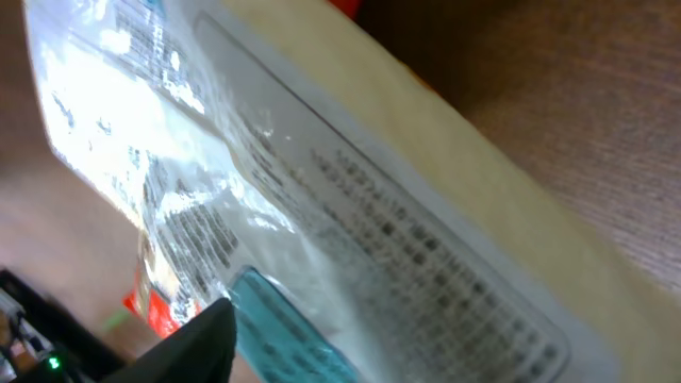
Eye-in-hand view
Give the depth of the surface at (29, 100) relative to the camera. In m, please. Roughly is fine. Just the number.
0.27
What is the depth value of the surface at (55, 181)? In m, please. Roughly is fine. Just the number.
0.30
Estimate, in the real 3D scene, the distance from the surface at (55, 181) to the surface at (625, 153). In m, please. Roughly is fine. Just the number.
0.39
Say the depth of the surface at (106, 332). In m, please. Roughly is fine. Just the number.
0.39
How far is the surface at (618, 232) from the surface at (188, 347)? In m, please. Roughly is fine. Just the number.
0.13
